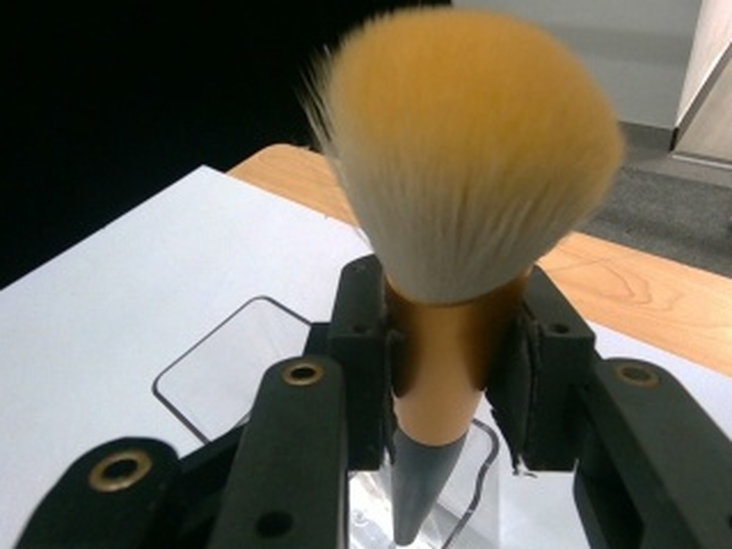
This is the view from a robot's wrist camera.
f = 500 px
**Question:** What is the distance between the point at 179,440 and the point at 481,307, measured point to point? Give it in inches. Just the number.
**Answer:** 10.9

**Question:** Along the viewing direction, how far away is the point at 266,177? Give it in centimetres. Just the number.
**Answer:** 55.2

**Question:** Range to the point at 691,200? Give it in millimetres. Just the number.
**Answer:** 1296

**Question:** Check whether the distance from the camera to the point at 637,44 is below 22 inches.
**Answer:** no

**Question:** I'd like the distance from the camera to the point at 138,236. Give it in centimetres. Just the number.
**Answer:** 48.0

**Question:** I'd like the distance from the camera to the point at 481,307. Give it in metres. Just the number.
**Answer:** 0.079

